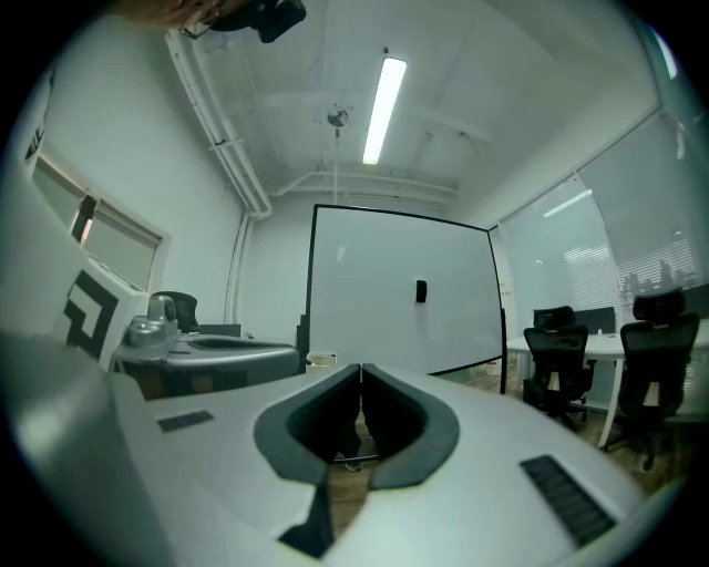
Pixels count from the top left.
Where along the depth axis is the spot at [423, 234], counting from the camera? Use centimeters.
~90 cm

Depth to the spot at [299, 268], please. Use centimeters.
~243 cm

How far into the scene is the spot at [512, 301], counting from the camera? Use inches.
~72 in

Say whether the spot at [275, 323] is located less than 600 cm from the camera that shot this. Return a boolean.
true

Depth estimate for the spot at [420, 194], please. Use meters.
~2.91 m

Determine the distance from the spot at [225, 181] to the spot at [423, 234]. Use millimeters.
~2509 mm

